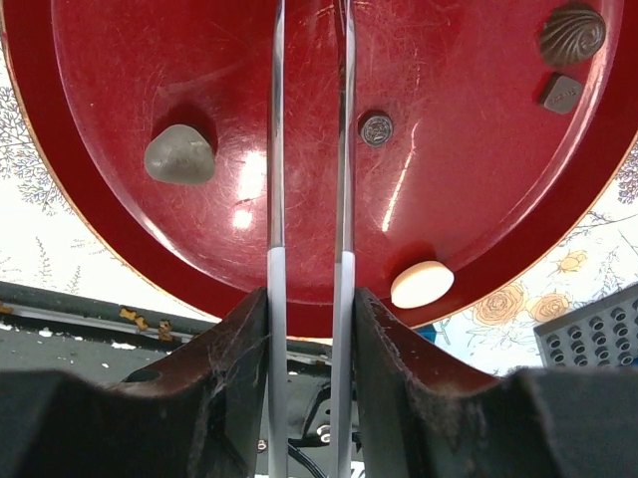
### checking depth order, the spot at <140, 23> or the spot at <377, 290> nearer the camera?
The spot at <140, 23>.

### checking depth order, the spot at <41, 152> or the spot at <625, 314> nearer the camera?
The spot at <41, 152>.

### checking depth order, the spot at <219, 147> or the spot at <343, 270> nearer the camera?
The spot at <343, 270>.

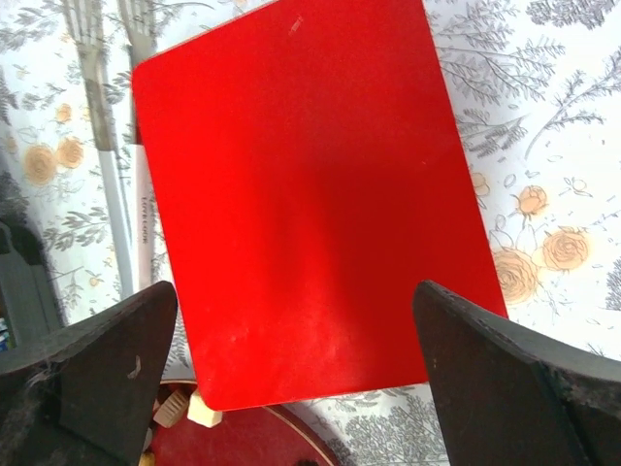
### checking depth order, the spot at <345, 23> or the spot at <131, 30> nearer the camera?
The spot at <345, 23>.

### checking depth order, the spot at <267, 266> or the spot at <27, 135> nearer the camera?
The spot at <267, 266>.

### checking depth order, the spot at <171, 80> or the spot at <440, 99> nearer the camera?
The spot at <440, 99>.

